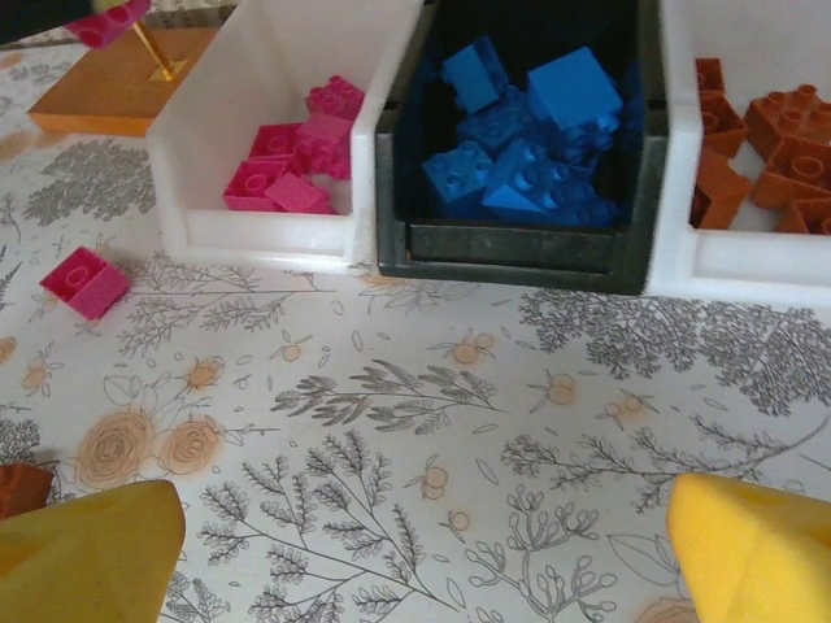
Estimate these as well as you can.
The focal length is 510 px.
[request] can u tell if the loose pink lego at pixel (x=85, y=280) is left or right of gripper
[reply] left
[request] Please estimate how far the loose pink lego at pixel (x=85, y=280) lies ahead of the gripper tips along its pointing axis. No need to be exact.
[reply] 20 centimeters
